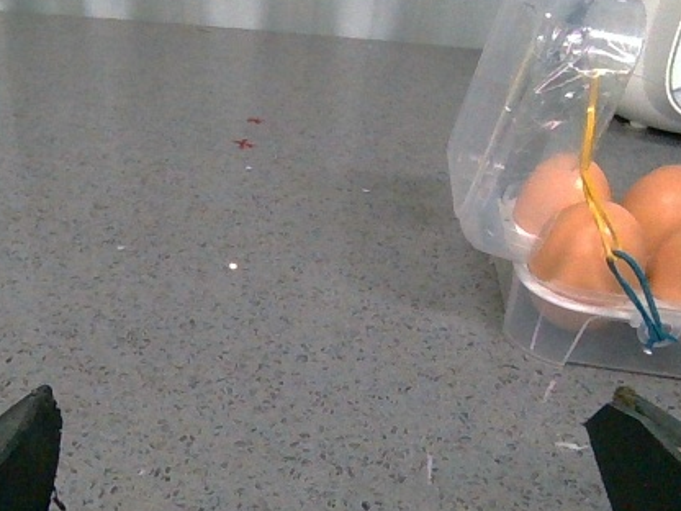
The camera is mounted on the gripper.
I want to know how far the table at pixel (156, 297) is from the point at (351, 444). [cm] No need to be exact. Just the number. 11
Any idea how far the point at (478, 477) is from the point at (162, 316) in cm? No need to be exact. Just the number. 14
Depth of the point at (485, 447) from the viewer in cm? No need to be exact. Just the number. 23
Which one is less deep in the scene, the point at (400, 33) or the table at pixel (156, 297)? table at pixel (156, 297)
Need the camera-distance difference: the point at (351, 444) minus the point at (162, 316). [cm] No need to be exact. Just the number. -5
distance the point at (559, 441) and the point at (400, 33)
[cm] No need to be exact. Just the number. 61
